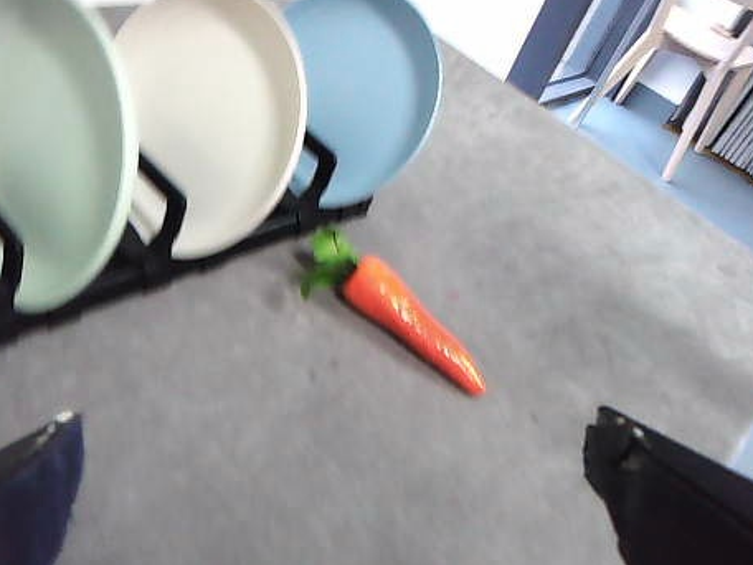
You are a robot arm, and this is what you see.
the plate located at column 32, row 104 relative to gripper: 0.20 meters left; 0.01 meters up; 0.38 meters forward
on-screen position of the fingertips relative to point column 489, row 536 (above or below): above
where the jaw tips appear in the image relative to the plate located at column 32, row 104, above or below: below
